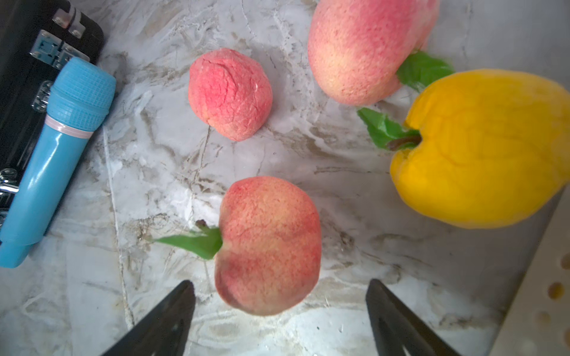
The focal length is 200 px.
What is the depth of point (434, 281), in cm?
12.9
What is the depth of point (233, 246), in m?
0.10
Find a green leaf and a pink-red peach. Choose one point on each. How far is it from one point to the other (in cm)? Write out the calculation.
Green leaf: at (422, 68), depth ≈ 10.9 cm
Pink-red peach: at (268, 256), depth ≈ 9.3 cm
Offset in the image plane ≈ 12.2 cm
Depth offset = 10.9 − 9.3 = 1.6 cm
Total distance = √(offset in the image plane² + depth offset²) = √(12.2² + 1.6²) = 12.3 cm
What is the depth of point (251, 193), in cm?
10.4
